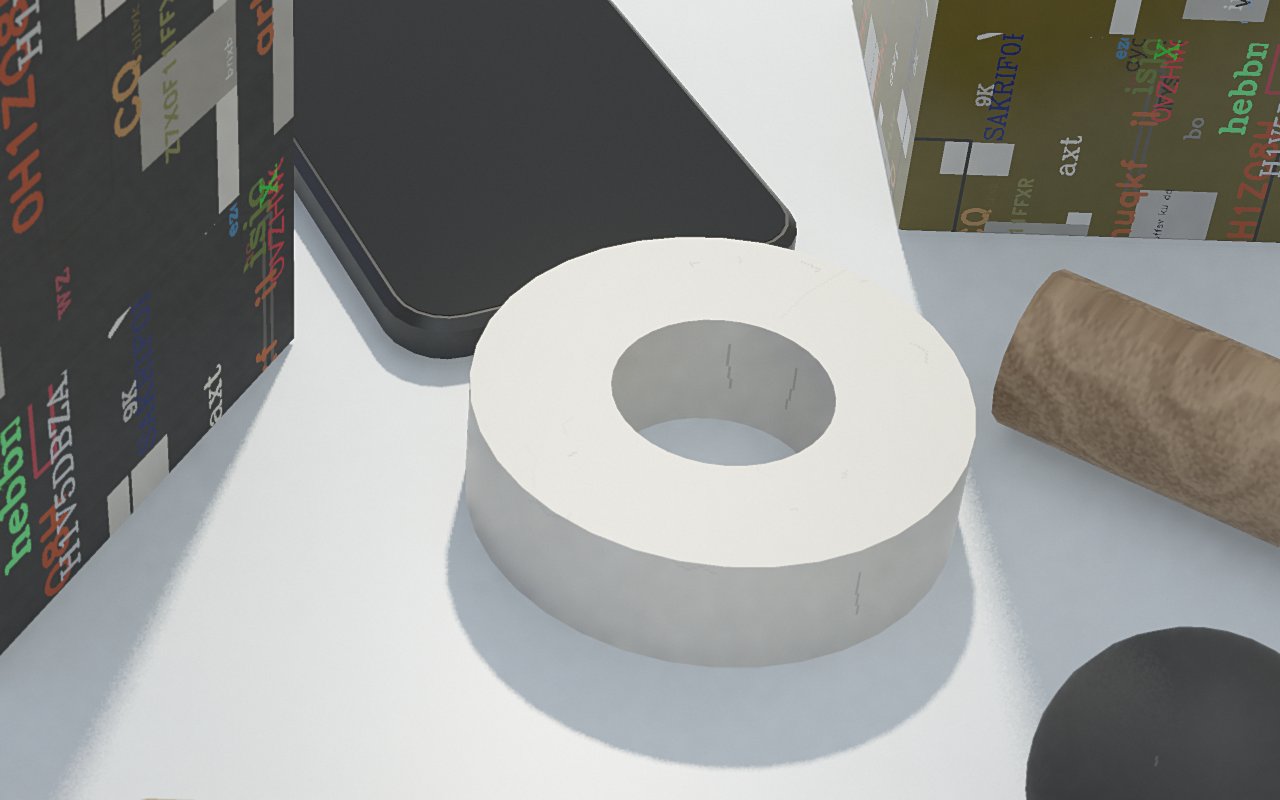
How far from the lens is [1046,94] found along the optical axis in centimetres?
42.9

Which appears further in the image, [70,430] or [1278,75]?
[1278,75]

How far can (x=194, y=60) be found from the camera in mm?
352

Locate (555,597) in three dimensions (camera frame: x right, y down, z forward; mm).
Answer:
(-12, 27, 369)

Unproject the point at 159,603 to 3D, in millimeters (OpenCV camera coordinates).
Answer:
(-65, 28, 367)

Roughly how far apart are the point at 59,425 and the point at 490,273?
86mm

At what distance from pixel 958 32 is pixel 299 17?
0.118m

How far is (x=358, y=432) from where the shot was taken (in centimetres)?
39.7

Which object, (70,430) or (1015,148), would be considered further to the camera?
(1015,148)

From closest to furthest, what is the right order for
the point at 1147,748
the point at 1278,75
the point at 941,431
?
the point at 1147,748 → the point at 941,431 → the point at 1278,75

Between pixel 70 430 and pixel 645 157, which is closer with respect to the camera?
pixel 70 430

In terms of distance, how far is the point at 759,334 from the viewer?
0.394m

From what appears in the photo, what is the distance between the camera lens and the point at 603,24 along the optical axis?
0.472 metres

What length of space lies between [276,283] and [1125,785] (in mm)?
153

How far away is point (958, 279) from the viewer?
0.437 meters

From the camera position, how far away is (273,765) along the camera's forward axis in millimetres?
347

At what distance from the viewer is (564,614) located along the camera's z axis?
0.370 m

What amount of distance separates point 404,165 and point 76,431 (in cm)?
9.7

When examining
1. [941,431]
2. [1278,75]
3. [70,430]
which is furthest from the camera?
[1278,75]

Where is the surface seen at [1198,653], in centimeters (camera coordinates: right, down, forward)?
(6.6, 3.0, 32.0)

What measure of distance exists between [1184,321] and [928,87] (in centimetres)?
6.0

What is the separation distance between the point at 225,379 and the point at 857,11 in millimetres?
156

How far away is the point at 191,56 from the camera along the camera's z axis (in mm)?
351
